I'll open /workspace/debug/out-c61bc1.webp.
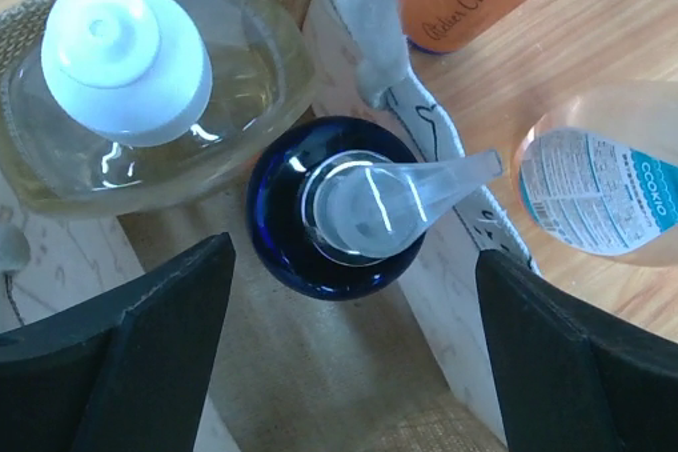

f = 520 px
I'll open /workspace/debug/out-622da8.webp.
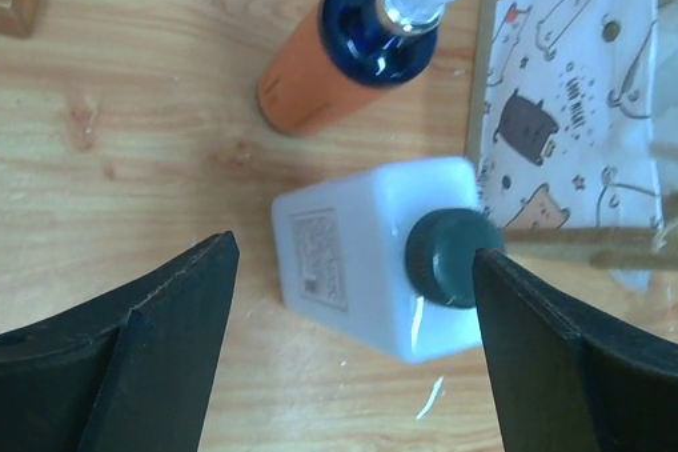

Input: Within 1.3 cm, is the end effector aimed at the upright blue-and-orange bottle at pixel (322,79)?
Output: No.
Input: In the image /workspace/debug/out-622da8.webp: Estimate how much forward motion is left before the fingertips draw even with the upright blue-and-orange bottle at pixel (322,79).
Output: 11.2 cm.
